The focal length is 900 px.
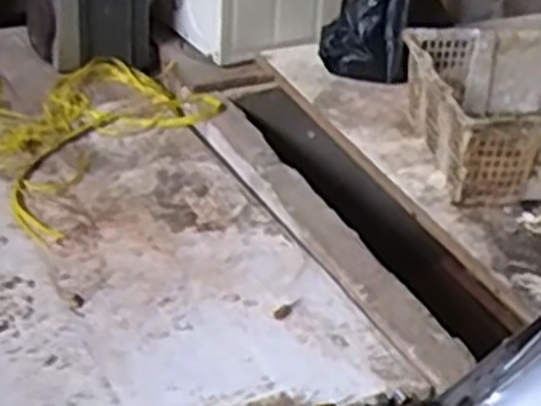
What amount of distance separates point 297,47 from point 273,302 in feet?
2.30

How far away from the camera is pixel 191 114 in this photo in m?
1.68

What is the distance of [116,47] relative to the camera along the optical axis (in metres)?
1.94

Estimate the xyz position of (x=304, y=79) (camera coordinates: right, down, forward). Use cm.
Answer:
(6.3, -23.1, 168.1)

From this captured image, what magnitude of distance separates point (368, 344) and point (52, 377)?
402 mm

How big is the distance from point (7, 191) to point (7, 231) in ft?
0.39

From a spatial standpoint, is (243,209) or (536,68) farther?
(536,68)

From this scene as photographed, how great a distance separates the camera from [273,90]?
1770mm

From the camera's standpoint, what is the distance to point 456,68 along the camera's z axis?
1.62 meters

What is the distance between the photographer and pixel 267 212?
1.43 metres

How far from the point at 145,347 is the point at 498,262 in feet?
1.69

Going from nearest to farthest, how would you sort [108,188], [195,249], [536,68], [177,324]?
1. [177,324]
2. [195,249]
3. [108,188]
4. [536,68]

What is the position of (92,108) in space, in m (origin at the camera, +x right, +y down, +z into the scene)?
(-0.333, -0.177, 1.690)

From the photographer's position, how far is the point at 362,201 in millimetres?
1894

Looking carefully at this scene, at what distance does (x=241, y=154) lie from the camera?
5.128ft

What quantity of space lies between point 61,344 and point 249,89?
78.8cm

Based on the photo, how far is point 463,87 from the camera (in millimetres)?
1636

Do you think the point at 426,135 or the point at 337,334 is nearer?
the point at 337,334

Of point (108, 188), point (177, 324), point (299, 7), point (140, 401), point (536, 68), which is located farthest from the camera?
point (299, 7)

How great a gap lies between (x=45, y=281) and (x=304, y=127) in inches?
29.35

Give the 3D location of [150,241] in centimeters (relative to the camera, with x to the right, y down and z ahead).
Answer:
(-17.9, 5.7, 134.0)

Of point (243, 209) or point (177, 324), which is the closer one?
point (177, 324)

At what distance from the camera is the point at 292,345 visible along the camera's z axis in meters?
1.16
